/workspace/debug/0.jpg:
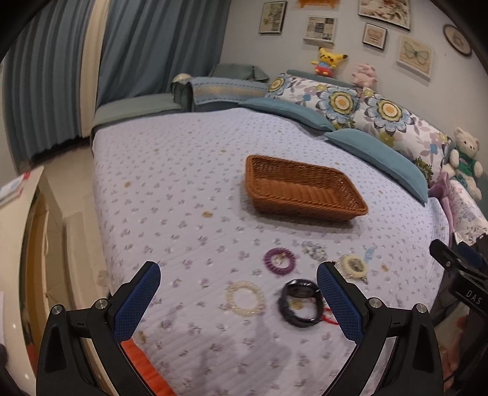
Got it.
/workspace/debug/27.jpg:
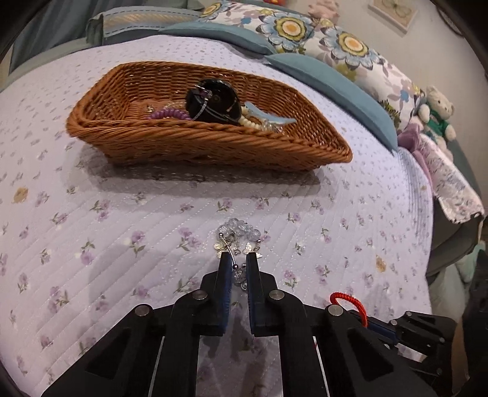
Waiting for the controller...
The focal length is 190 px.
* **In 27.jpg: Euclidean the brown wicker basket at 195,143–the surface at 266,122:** 121 mm
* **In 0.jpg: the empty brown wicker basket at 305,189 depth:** 481 mm
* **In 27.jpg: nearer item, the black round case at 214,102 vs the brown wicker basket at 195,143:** the brown wicker basket
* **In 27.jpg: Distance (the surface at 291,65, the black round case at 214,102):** 600 mm
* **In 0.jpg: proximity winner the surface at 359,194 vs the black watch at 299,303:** the black watch at 299,303
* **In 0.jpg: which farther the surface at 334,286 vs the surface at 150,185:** the surface at 150,185
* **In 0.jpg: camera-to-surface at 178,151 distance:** 564 mm
